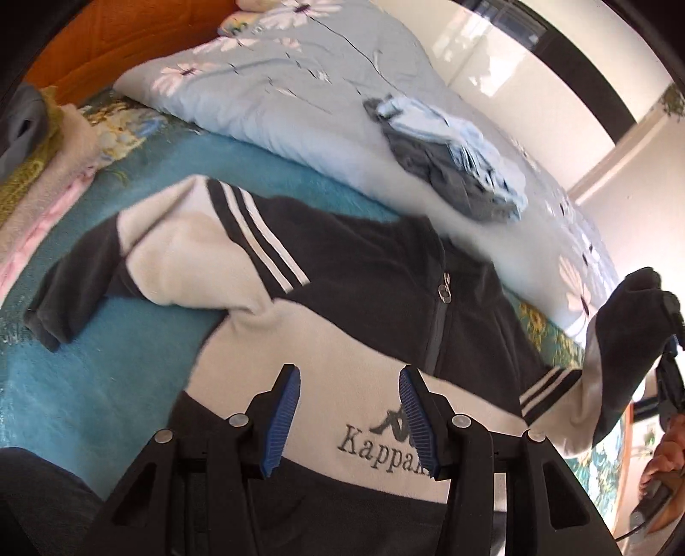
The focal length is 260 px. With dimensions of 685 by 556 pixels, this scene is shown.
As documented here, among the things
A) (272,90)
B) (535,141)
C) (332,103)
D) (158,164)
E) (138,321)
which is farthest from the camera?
(535,141)

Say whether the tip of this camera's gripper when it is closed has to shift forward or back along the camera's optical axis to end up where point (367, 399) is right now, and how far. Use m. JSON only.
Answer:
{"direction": "forward", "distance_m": 0.096}

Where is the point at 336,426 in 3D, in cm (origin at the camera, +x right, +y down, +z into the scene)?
(-0.9, 10.9, 20.6)

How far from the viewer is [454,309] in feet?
1.00

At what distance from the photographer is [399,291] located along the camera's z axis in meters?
0.29

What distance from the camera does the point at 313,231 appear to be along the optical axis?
26.9cm

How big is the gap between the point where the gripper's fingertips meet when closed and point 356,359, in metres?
0.11

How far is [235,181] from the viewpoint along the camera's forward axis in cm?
29.8

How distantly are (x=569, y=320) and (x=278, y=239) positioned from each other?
1.721 feet

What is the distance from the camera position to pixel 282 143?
1.018 ft

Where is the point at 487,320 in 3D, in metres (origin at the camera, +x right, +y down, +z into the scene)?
(0.187, 0.028, 0.310)

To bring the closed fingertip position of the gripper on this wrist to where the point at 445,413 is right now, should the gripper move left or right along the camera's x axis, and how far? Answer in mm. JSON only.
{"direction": "right", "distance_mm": 35}

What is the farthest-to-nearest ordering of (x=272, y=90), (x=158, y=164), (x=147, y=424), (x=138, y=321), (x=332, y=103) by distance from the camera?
(x=332, y=103)
(x=272, y=90)
(x=158, y=164)
(x=138, y=321)
(x=147, y=424)

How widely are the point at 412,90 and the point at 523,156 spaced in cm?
55.3

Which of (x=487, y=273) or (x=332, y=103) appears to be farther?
(x=332, y=103)

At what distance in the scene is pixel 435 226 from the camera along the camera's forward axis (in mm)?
341

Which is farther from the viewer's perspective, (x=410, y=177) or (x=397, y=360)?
(x=410, y=177)

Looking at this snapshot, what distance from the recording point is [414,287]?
0.30 metres

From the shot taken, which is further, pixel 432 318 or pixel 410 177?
pixel 410 177

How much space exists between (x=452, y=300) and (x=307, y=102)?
1.335 ft

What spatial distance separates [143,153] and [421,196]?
430 millimetres

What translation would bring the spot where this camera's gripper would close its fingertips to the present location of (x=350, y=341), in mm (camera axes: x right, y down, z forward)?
(5, 5, 114)

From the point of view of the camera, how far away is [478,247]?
1.128 feet

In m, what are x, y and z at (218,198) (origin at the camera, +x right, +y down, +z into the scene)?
(-0.138, -0.109, 0.244)

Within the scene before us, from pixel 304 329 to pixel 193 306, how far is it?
0.344ft

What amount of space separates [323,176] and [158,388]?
13.26 inches

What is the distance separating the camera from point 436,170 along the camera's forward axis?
0.33 metres
